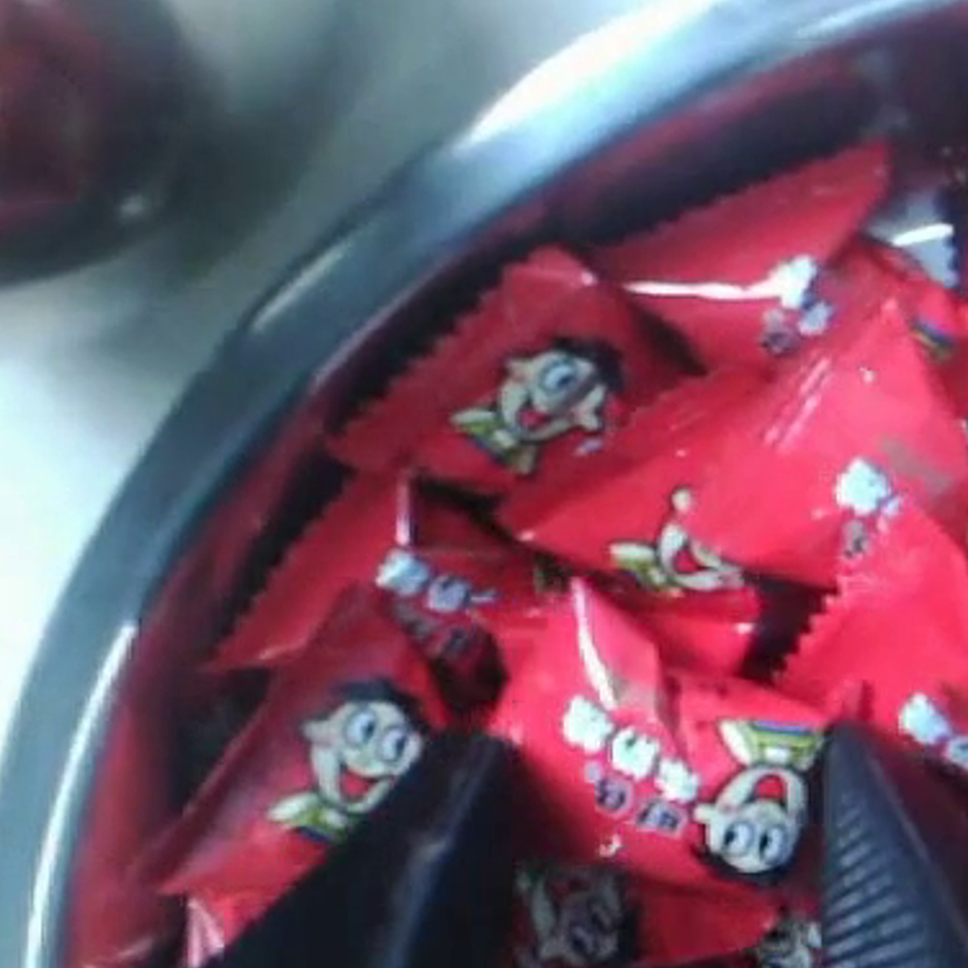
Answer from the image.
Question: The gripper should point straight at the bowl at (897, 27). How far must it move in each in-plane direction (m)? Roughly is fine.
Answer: Right: 0.02 meters and up: 0.07 meters.

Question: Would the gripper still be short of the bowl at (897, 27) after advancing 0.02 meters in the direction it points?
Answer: No.

